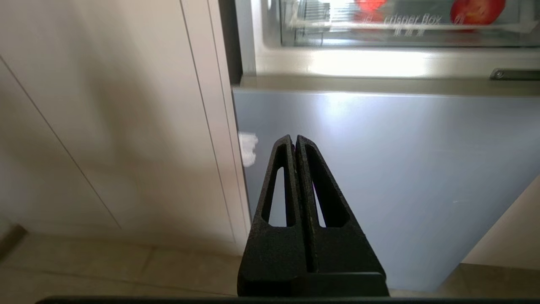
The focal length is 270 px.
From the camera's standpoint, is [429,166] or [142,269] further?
[142,269]

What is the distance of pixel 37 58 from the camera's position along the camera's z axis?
0.621 m

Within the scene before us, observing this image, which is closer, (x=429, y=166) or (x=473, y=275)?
(x=429, y=166)

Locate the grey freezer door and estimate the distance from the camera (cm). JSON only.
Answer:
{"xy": [379, 177], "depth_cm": 60.9}

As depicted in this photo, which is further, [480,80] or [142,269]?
[142,269]

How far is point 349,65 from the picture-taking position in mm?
521

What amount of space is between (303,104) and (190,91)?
0.887 feet

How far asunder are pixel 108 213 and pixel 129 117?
50.0 centimetres

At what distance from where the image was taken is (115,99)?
0.666 meters

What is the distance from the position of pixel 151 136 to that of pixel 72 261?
2.496ft

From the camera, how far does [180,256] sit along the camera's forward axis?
43.43 inches

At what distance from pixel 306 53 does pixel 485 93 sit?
0.314m

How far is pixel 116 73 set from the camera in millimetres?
618

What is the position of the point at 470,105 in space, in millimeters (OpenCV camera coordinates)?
(346, -76, 476)

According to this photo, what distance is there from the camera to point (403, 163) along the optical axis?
0.574 metres

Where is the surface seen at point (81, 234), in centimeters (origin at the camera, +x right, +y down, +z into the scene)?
(-78.1, 35.3, 113.6)

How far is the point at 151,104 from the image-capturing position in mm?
661

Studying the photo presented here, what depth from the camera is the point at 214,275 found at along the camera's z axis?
1040 mm
